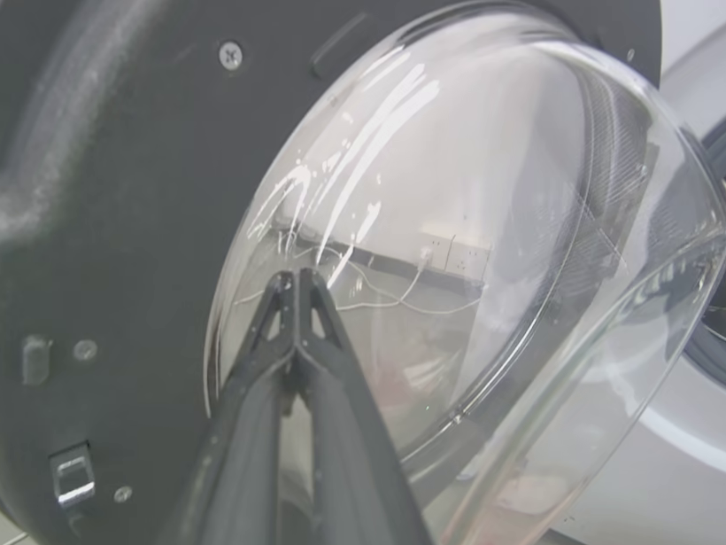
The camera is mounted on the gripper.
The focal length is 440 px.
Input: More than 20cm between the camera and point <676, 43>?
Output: Yes
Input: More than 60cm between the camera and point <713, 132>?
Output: No
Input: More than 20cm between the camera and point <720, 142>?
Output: Yes
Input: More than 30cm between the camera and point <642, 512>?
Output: Yes
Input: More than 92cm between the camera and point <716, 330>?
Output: No
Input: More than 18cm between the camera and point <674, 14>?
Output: Yes
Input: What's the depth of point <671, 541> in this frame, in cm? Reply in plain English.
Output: The range from the camera to point <671, 541> is 56.9cm.
